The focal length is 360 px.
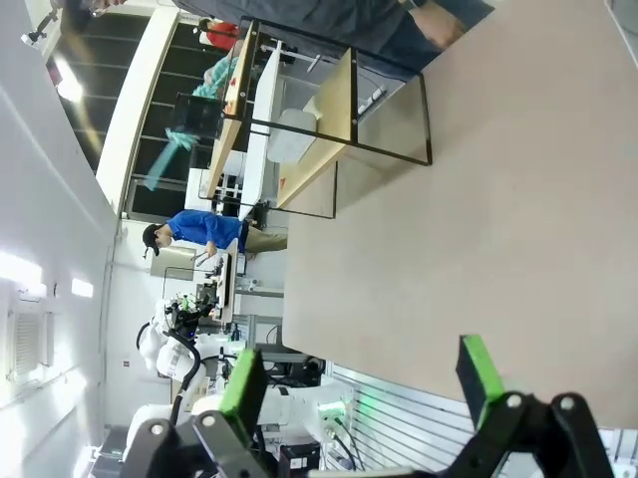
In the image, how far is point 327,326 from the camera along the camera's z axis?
886 mm

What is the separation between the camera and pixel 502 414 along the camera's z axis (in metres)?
0.084

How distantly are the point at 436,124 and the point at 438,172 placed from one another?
8.7cm

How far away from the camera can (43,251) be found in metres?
2.584

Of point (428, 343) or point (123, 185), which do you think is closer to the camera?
point (428, 343)

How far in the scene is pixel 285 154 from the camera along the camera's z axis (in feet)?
2.425

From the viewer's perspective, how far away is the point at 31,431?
6.953 feet

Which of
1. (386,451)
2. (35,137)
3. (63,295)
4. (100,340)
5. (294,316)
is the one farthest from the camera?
(100,340)

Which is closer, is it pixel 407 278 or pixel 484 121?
pixel 484 121

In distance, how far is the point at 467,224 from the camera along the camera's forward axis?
1.574ft

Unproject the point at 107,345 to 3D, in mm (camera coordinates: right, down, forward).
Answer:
(-3042, 1406, 4665)

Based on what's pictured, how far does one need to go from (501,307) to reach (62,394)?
13.488 feet

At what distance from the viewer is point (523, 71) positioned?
1.252 feet

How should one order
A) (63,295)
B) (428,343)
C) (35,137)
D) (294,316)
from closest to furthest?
(428,343) → (294,316) → (35,137) → (63,295)

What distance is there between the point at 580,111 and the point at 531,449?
38.5 cm

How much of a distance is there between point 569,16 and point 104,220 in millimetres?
5254

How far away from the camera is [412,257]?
0.599 m

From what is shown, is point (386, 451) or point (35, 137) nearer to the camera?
point (386, 451)

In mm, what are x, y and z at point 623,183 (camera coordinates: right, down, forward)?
(302, -65, 255)

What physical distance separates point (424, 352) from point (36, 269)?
3.163 metres

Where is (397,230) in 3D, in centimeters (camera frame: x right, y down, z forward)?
(15.4, -3.6, 65.0)

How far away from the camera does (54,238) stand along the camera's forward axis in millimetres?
2813

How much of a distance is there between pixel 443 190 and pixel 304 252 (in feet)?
2.079
